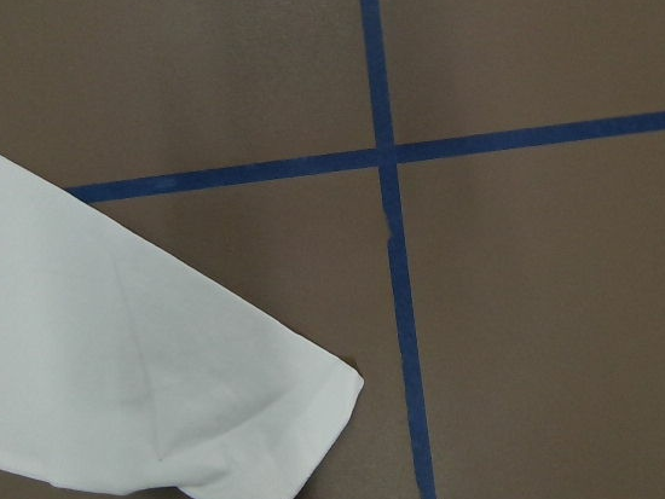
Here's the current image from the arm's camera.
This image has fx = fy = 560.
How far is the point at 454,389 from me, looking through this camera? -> Roughly 30.8cm
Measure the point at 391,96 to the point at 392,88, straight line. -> Roughly 0.4cm
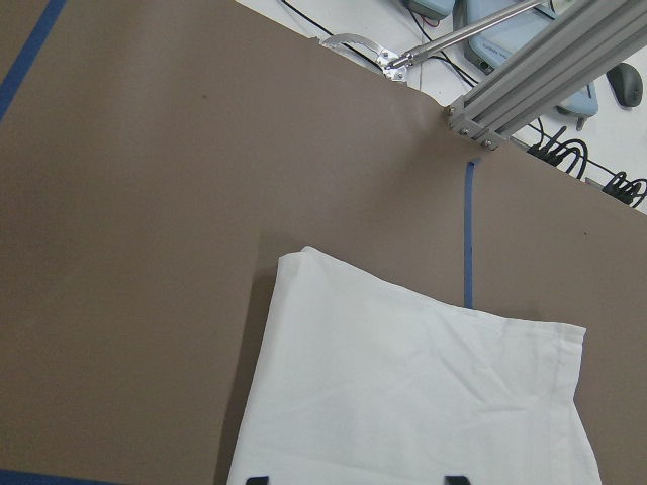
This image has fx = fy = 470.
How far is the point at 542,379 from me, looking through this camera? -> Roughly 44.4cm
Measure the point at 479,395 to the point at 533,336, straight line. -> Roughly 9.8cm
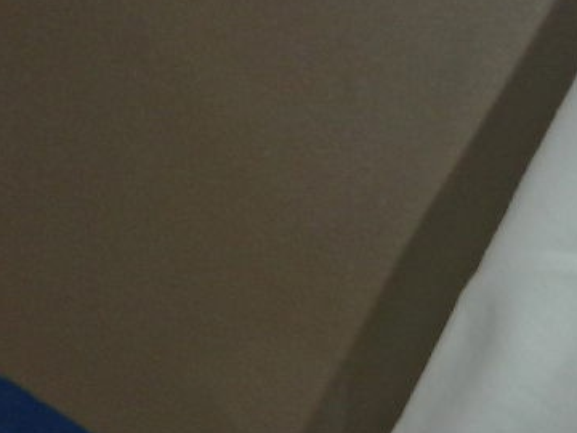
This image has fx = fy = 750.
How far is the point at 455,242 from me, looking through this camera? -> Roughly 16.6cm
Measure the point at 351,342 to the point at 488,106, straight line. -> Roughly 6.1cm
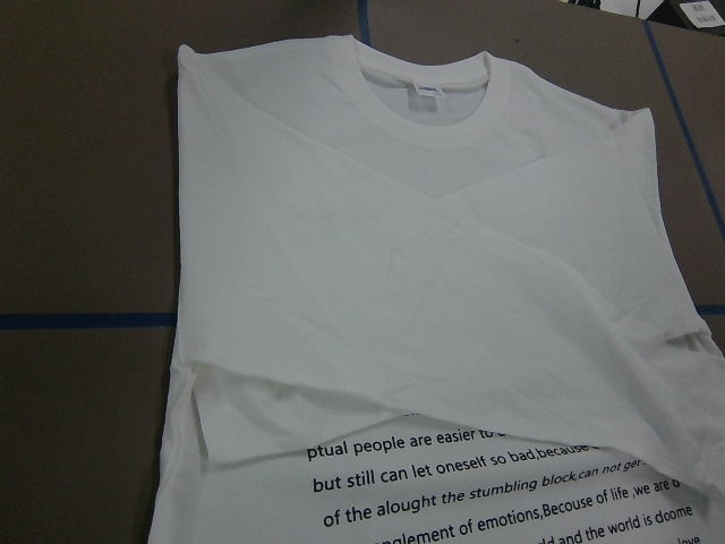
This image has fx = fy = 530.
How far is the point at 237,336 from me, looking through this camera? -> Roughly 36.9cm
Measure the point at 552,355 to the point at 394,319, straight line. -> Roughly 14.1cm
